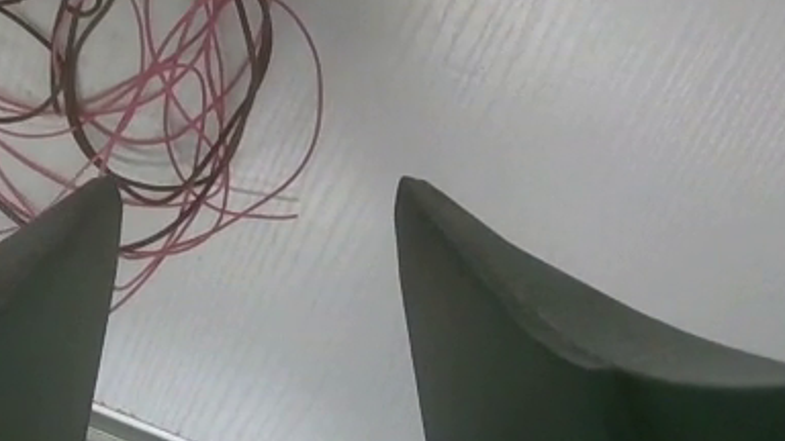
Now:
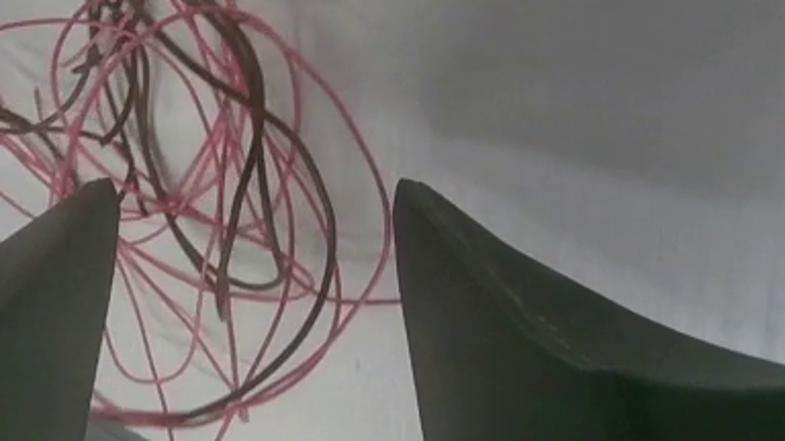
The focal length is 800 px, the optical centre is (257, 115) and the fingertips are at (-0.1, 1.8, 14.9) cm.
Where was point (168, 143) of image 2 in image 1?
[92, 65]
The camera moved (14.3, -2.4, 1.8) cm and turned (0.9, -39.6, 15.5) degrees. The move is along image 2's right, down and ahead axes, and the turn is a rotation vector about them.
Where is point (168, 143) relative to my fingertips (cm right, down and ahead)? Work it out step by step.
Match in image 1: (92, 65)
Lens distortion: small
With the camera's turn undone = (92, 65) rotated by (-0.9, 39.6, -15.5) degrees = (666, 41)
Shift in x = 666 - 168 = 498 px
Pixels from centre = 666 - 257 = 409 px
Depth = (focal length * move right - pixels from centre * move ahead) / shift = (800 * 14.3 - 409 * 1.8) / 498 = (11440 - 736.2) / 498 = 10703.8 / 498 = 21.5 cm
Right of the camera = (x - centre x) * depth / focal length = (168 - 257) * 21.5 / 800 = -2.4 cm
Down from the camera = (y - centre y) * depth / focal length = (143 - 115) * 21.5 / 800 = 0.8 cm
From the fingertips = (right, down, depth) - fingertips = (-2.4, 0.8, 21.5) - (-0.1, 1.8, 14.9) = (-2.3, -1.0, 6.6) cm
Between the fingers? no
